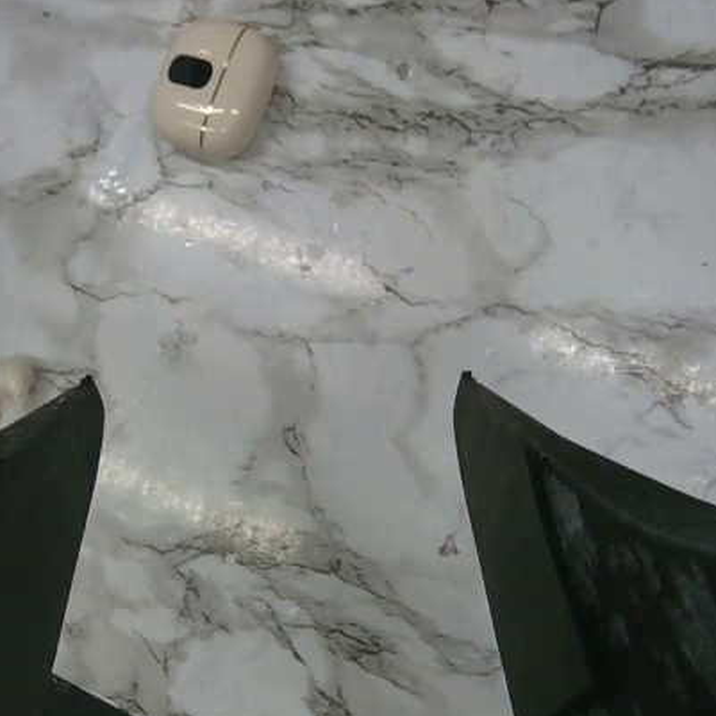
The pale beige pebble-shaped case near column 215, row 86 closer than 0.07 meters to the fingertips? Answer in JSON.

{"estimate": false}

